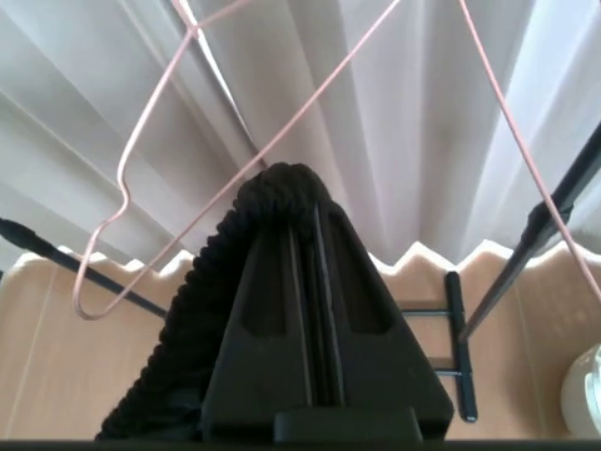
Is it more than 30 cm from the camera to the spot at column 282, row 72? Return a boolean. true
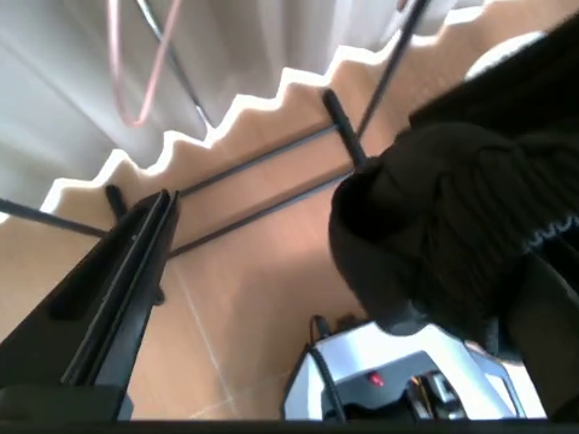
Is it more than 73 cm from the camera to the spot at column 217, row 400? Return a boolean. true
